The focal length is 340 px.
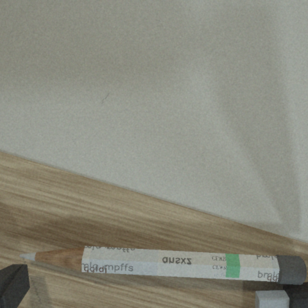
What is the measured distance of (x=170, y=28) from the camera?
0.11m

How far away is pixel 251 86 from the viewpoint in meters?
0.12

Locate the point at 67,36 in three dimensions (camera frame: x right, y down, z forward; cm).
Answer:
(-2.9, -3.9, 11.5)

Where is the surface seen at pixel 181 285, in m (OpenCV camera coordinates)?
(0.011, 0.050, 0.130)

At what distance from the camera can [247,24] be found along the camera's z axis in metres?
0.11

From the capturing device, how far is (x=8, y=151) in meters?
0.12

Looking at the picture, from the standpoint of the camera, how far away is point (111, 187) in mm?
123

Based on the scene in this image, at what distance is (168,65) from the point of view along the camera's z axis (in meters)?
0.12

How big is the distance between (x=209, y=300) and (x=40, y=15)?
0.391 ft

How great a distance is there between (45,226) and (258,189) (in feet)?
0.26

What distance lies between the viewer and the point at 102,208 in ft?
0.41

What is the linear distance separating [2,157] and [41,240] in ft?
0.11

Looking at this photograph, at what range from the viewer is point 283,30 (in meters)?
0.11

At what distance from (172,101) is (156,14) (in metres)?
0.03

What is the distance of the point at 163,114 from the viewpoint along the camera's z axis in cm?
11.9

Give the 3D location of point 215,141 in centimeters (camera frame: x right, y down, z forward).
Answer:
(2.2, -0.4, 12.0)
